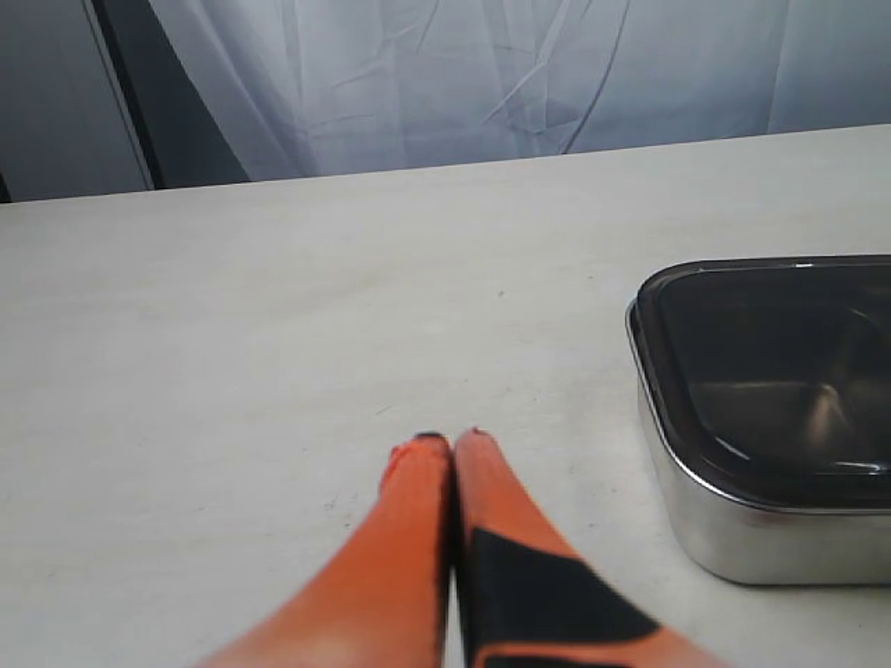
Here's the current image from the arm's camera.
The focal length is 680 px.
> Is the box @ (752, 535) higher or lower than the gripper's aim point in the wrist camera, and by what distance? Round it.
0.11 meters down
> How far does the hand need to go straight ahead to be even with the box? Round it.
0.13 meters
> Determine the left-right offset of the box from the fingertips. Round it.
0.12 meters to the right
